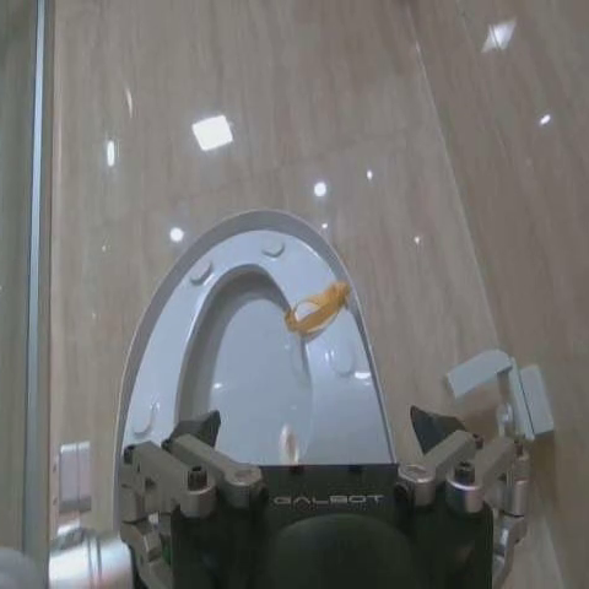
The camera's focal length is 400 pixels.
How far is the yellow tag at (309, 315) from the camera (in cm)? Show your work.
Physical size ≈ 9.6 cm
Edge pixels: (287, 328), (349, 293)
Apparent size = √((349 − 287)² + (328 − 293)²) = 71 px
Depth = focal length × physical size ÷ apparent size = 400 × 9.6 ÷ 71 = 54.1 cm
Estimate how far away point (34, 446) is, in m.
0.913
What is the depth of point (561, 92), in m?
0.451
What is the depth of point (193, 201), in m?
1.041
